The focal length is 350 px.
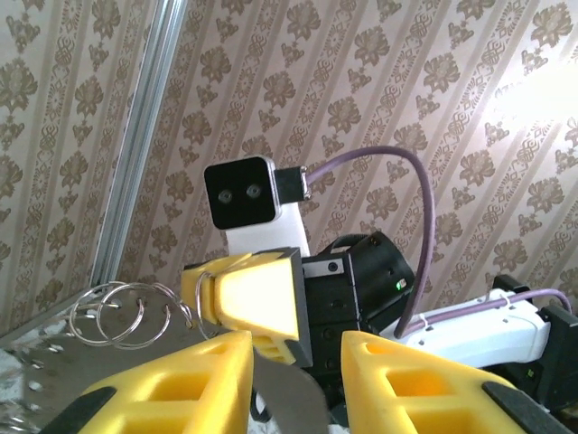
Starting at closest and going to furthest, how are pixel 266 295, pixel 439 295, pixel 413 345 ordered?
pixel 266 295
pixel 413 345
pixel 439 295

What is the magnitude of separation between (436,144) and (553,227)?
28.6cm

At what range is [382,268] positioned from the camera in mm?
260

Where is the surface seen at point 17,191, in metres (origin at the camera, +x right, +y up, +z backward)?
(-0.427, 0.041, -0.541)

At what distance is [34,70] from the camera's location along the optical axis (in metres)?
0.488

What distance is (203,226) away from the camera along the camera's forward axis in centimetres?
80.3

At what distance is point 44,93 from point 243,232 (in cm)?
48.5

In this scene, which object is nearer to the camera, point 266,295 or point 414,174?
point 266,295

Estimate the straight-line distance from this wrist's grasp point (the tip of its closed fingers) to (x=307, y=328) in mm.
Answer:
65

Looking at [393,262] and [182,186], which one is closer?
[393,262]

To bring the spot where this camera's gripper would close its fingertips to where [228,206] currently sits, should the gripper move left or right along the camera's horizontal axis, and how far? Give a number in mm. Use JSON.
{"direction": "left", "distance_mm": 41}

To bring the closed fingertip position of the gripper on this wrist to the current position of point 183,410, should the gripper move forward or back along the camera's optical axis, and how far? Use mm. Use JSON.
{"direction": "back", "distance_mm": 35}

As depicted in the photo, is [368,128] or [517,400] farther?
[368,128]

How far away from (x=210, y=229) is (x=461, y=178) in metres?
0.543

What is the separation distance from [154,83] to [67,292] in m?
0.494

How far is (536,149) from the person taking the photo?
665 millimetres

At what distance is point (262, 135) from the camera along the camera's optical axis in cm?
73.6

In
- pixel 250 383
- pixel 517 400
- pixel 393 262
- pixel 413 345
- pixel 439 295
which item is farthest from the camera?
pixel 439 295

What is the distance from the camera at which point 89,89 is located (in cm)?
60.1

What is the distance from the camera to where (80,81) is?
1.883 ft

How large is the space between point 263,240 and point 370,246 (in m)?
0.090

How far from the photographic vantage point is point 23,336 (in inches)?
24.86

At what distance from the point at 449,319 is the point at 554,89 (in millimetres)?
553

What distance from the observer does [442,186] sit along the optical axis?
0.706m

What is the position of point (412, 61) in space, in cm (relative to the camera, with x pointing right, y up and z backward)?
(22.8, 29.7, -66.3)

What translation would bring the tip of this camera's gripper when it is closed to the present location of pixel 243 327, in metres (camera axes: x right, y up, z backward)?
(-0.019, -0.005, -0.033)

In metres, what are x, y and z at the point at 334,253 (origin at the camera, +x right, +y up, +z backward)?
(0.026, -0.022, -0.216)
